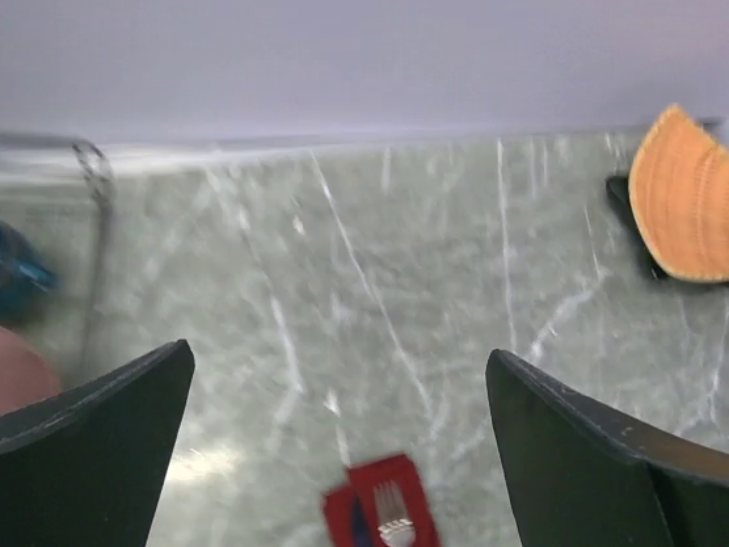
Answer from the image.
### Would the gripper have to move left or right to meet the silver fork?
Right.

### If we only count the gripper's forward direction, how far is the red cloth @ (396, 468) from the fingertips? Give it in centimetres.
9.8 centimeters.

### Give the along-axis distance from the fingertip plane to the silver fork. Give it in centimetres.
4.8 centimeters.

### How far should the end effector advance along its axis to be level with the blue-purple knife? Give it in centimetres.
4.2 centimeters.

